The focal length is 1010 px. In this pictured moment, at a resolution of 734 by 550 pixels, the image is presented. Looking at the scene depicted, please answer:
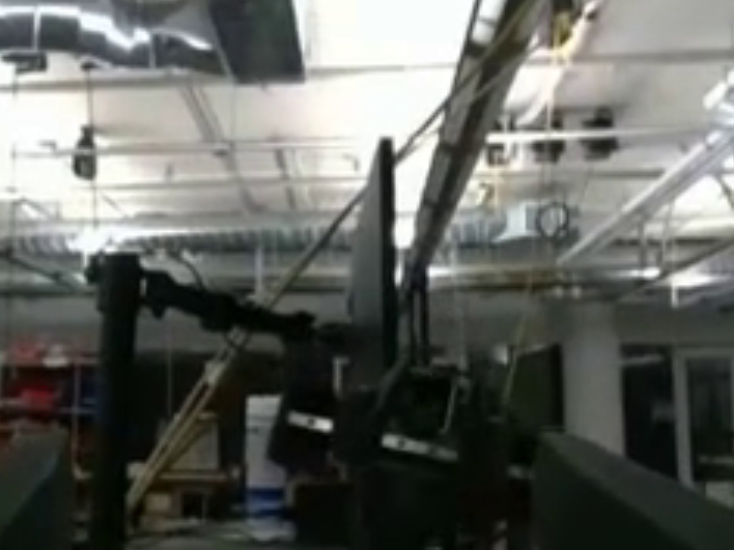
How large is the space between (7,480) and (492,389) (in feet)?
1.916

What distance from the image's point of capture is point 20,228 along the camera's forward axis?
4664 millimetres

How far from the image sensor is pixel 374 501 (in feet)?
2.244

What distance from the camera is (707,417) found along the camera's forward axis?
15.209 ft

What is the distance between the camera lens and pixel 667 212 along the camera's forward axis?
4774 millimetres

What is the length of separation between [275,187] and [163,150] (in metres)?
0.590

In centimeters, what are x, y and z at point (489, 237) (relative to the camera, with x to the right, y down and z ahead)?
(53.3, -16.6, 471.0)

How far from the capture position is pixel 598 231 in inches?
186.51

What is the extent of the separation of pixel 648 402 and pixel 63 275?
272.6cm

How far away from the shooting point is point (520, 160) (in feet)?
15.527

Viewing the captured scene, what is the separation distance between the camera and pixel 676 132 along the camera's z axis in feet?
15.497

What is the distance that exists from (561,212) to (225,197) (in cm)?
155.8

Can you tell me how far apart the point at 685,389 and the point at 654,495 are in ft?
15.711

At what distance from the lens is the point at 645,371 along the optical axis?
466.2 cm

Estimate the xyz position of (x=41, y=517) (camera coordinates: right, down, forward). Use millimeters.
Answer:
(-28, 21, 84)

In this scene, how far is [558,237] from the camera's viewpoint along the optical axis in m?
4.731

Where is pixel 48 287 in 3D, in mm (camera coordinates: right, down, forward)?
(-1526, 59, 4649)
